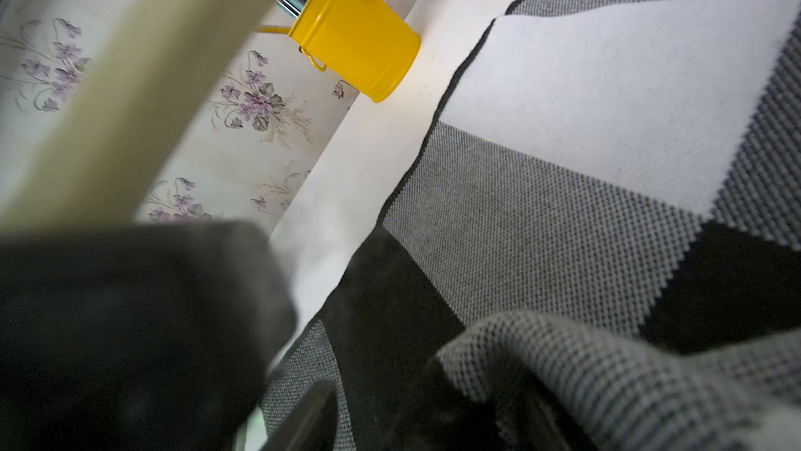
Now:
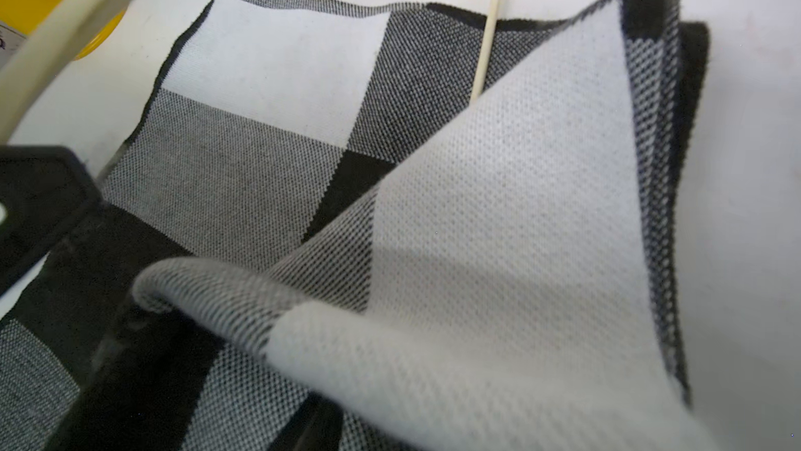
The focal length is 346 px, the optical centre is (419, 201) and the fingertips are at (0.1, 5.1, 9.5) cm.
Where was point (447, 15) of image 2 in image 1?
out of view
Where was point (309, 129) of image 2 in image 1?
[624, 176]
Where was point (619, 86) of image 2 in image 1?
out of view
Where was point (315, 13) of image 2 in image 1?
[631, 6]
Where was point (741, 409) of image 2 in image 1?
out of view
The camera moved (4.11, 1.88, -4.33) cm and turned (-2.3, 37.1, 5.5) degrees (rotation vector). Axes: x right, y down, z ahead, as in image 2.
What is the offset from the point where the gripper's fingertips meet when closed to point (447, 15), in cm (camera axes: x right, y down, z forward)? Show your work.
Match in image 1: out of view, so can't triangulate
Depth by eye ≈ 17.3 cm
Right of the camera ≈ 1.4 cm
Down from the camera ≈ -8.7 cm
From the fingertips = (right, down, depth) - fingertips = (1.4, -8.7, 17.3) - (0.1, 5.1, 9.5) = (1.3, -13.8, 7.8) cm
If I closed now, would that point be between the fingertips? no
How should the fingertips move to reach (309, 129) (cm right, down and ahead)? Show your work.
Match in image 1: (624, 176)
Lens distortion: small
With the camera's turn undone = (624, 176) rotated by (2.3, -37.1, -5.5) degrees = (377, 159)
Shift in x = 377 - 309 = 68 px
Pixels from centre = 377 - 419 = -42 px
Depth = (focal length · move right - pixels from centre · move ahead) / shift = (346 · 4.11 - (-42) · (-4.33)) / 68 = (1422.06 - 181.86) / 68 = 1240.2 / 68 = 18.2 cm
Right of the camera ≈ -5.8 cm
Down from the camera ≈ -3.5 cm
From the fingertips = (right, down, depth) - fingertips = (-5.8, -3.5, 18.2) - (0.1, 5.1, 9.5) = (-5.9, -8.6, 8.7) cm
If I closed now, would that point be between the fingertips? no
